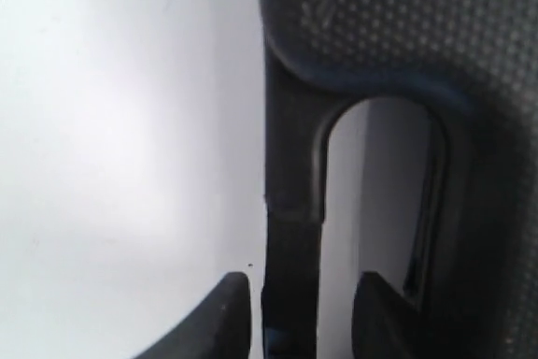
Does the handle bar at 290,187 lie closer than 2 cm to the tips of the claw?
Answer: no
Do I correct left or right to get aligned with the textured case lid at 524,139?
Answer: right
